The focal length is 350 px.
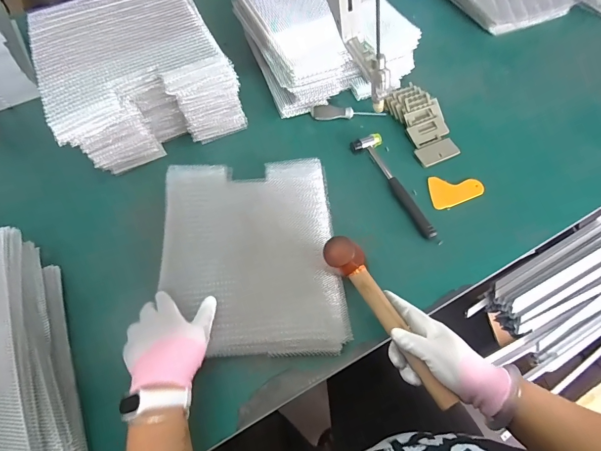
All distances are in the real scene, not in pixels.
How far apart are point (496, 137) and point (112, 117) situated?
726 mm

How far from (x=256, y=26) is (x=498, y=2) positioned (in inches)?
25.79

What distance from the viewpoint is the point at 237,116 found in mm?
686

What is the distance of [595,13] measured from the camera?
2.970 feet

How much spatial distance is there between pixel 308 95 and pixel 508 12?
0.607 meters

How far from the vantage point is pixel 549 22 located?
37.06 inches

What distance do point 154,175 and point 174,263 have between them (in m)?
0.218

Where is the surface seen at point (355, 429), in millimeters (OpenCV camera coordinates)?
(104, 381, 641)

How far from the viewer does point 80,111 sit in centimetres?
51.9

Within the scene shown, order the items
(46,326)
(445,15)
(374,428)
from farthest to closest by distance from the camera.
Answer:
(445,15) > (374,428) > (46,326)

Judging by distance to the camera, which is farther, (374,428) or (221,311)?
(374,428)

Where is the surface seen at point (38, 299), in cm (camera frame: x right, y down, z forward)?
(-35.7, 10.2, 48.6)

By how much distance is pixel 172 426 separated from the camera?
36.5cm

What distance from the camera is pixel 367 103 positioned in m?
0.757

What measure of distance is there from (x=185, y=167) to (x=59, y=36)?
306 millimetres

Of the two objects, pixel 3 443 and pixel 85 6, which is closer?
pixel 3 443

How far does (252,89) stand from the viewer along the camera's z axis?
784 millimetres

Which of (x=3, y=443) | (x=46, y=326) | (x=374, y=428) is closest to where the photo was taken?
(x=3, y=443)

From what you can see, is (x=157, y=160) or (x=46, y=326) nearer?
(x=46, y=326)

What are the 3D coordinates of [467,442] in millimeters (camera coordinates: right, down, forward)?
(143, 185, 289)

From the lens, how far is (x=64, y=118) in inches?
20.26

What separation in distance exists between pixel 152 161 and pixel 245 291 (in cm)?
34.3

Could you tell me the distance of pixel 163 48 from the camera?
1.883ft
